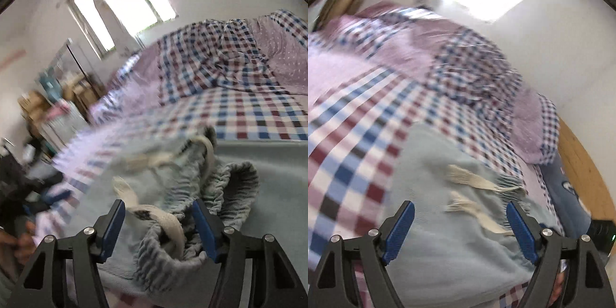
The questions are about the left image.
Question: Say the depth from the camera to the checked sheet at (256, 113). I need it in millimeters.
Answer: 293 mm

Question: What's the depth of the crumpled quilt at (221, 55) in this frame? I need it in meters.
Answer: 0.494 m

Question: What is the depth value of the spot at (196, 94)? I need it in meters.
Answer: 0.531 m

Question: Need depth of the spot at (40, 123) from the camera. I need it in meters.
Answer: 1.246 m

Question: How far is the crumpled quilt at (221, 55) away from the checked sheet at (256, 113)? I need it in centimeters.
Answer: 40.0 cm

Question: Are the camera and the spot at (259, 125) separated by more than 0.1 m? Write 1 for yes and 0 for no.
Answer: 1

